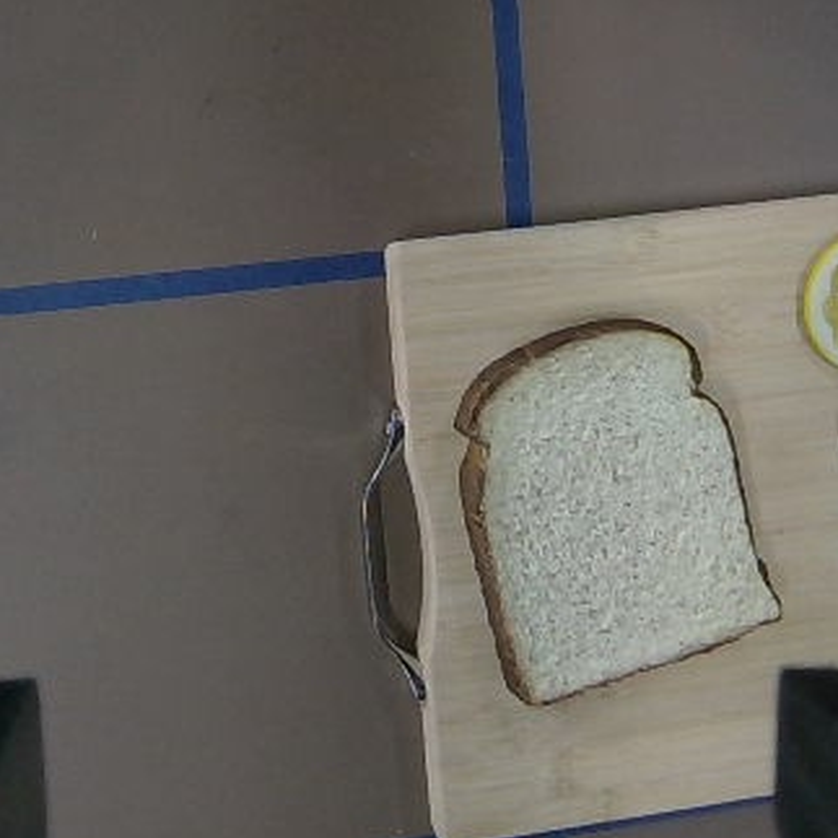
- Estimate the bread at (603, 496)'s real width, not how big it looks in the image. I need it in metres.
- The true width of the bread at (603, 496) is 0.106 metres.
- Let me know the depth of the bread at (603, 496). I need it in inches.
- Seen from the camera, the bread at (603, 496) lies at a depth of 18.1 inches.
